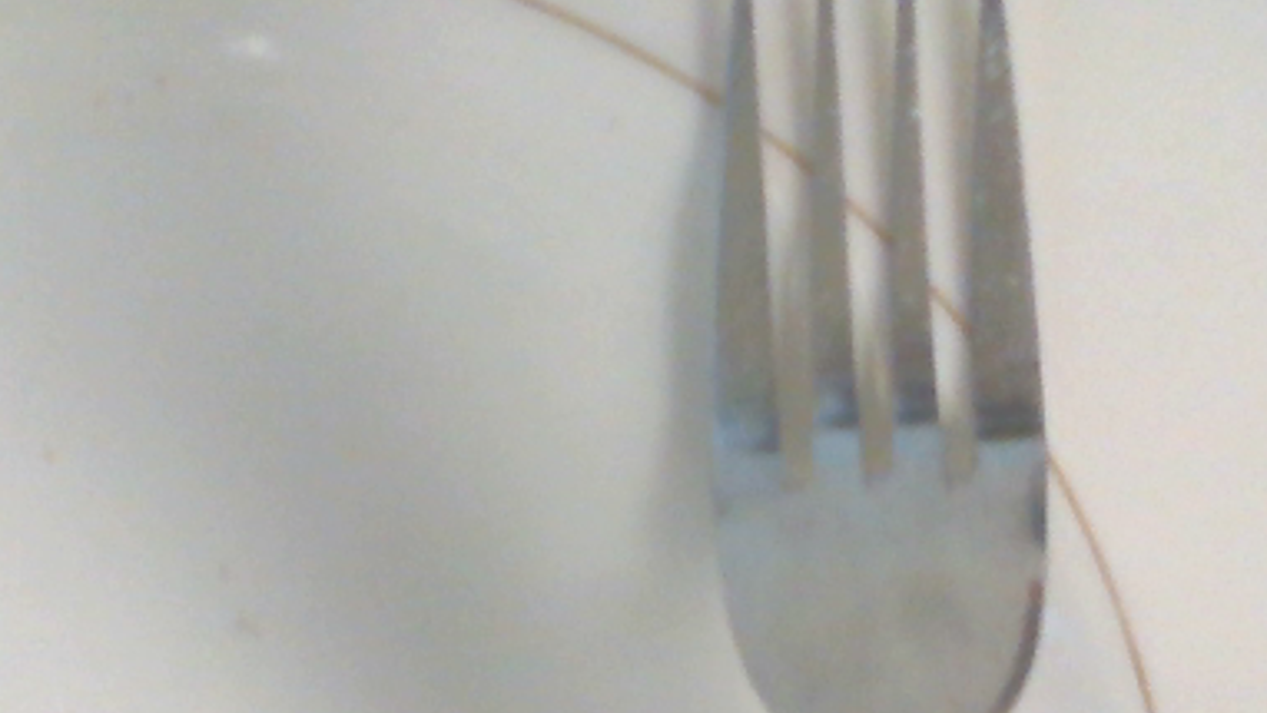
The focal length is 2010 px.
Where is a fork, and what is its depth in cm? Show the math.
Pixel: (883, 509)
Endpoints: (744, 663), (1029, 663)
Apparent size = 1029 - 744 = 285 px
Real size ≈ 2.3 cm
Depth = focal length × real size / apparent size = 2010 × 2.3 / 285 = 16.2 cm
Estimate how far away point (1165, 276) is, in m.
0.166
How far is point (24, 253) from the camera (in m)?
0.164
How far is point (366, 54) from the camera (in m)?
0.163
